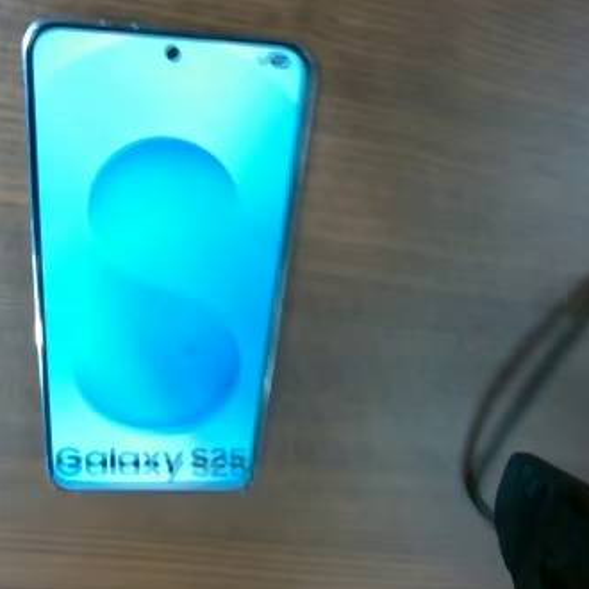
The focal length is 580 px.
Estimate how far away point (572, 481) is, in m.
0.08
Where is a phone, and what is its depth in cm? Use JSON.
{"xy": [172, 109], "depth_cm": 14.5}
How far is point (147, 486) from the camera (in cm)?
19.8
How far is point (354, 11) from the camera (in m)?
0.15
